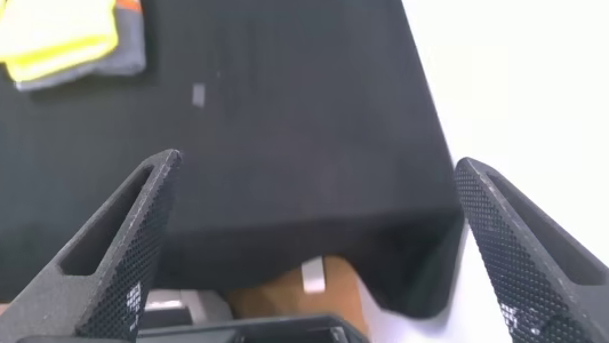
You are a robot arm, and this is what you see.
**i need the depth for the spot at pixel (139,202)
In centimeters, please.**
9.6 centimeters.

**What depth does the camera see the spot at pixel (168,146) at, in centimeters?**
42.9 centimeters.

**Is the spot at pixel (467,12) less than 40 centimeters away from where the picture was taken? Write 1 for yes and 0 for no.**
0

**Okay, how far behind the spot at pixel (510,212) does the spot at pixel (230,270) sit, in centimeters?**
33.2 centimeters.

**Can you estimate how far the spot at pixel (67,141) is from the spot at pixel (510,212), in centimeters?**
47.1 centimeters.

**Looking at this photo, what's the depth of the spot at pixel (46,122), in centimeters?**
43.6 centimeters.

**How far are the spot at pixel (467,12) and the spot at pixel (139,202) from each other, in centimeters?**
52.3 centimeters.

